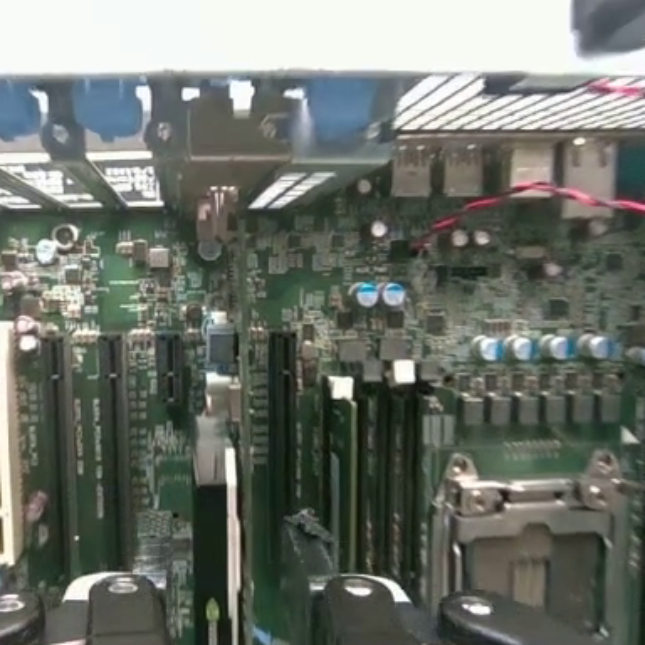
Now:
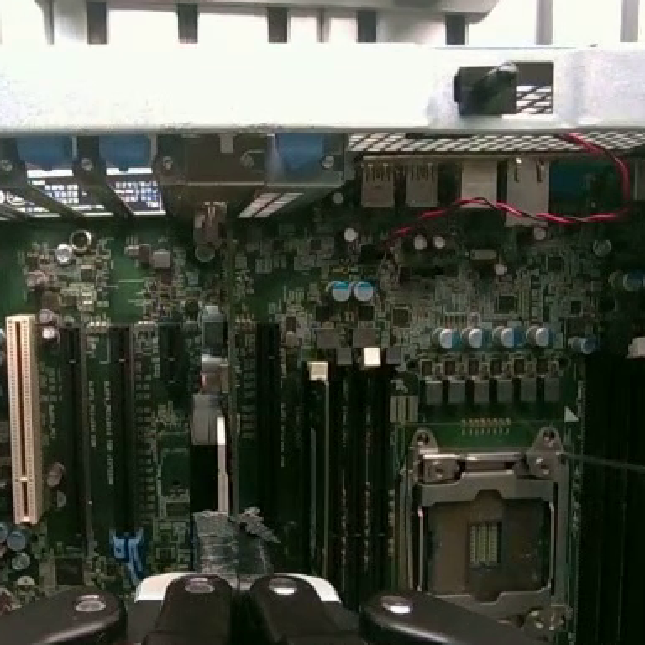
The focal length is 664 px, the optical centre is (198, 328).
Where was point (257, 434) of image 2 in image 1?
[270, 459]
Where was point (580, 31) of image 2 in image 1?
out of view
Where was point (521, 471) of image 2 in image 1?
[573, 501]
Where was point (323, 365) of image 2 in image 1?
[347, 381]
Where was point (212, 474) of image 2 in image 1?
[219, 518]
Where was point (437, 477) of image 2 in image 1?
[477, 509]
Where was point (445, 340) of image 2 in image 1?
[488, 350]
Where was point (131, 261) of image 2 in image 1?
[124, 259]
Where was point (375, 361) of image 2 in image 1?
[408, 377]
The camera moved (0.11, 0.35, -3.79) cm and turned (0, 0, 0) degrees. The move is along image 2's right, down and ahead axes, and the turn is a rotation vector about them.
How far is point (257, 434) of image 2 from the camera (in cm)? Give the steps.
Same point in image 1: (270, 459)
Lens distortion: small
Without the rotation = (270, 459) rotated by (0, 0, 0) degrees = (270, 459)
Shift in y = 459 - 434 = 25 px
Pixels from centre = 459 - 328 = 131 px
Depth = (focal length * move down - pixels from centre * move ahead) / shift = (664 * 0.35 - 131 * (-3.79)) / 25 = (232.4 - (-496.49)) / 25 = 728.89 / 25 = 29.2 cm
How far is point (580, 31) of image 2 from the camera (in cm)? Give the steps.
Same point in image 1: out of view, so can't triangulate
Estimated depth: about 29.4 cm
